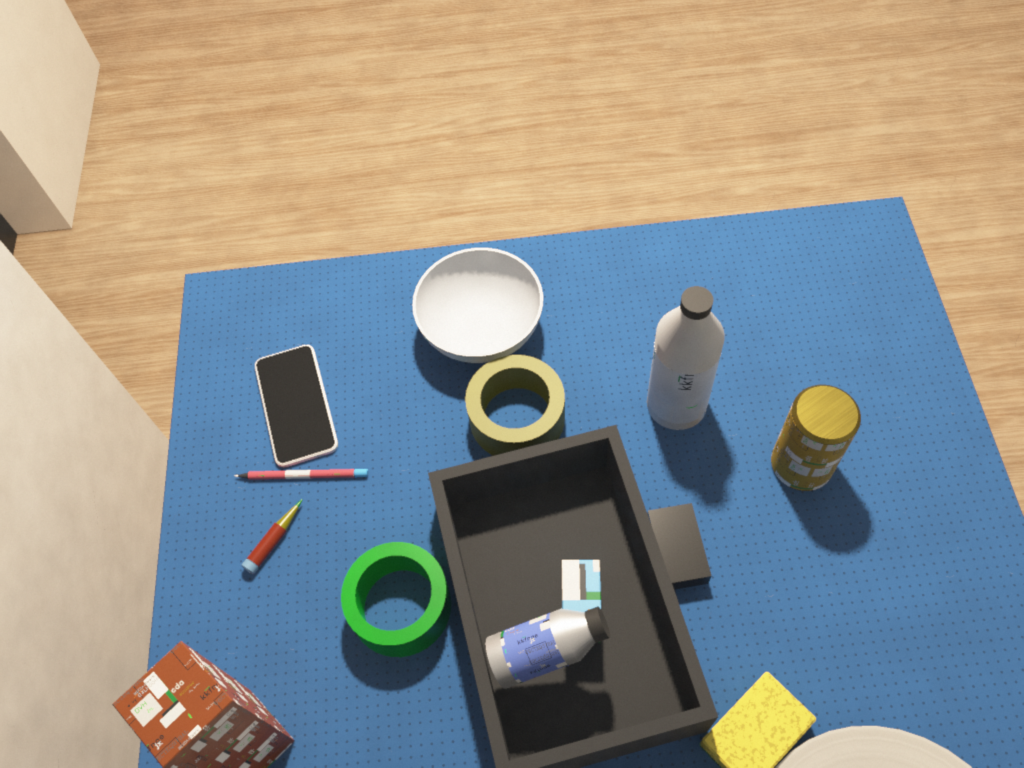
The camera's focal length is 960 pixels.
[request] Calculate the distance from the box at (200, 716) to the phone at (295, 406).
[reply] around 41.9 centimeters
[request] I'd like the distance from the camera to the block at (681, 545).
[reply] around 97.2 centimeters
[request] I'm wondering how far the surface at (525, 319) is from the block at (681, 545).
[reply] around 32.6 centimeters
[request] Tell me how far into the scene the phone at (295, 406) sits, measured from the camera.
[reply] around 109.7 centimeters
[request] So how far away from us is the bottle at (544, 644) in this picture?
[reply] around 85.8 centimeters
